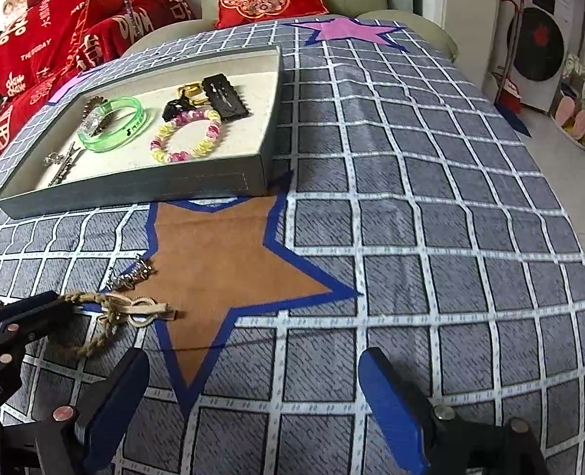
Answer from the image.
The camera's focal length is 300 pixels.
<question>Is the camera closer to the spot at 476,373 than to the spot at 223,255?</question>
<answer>yes</answer>
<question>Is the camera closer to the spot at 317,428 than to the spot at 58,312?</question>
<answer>yes</answer>
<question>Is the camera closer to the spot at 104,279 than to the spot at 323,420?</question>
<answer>no</answer>
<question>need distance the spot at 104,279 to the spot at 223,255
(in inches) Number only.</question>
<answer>3.3</answer>
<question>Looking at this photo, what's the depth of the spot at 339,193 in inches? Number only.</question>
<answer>7.4</answer>
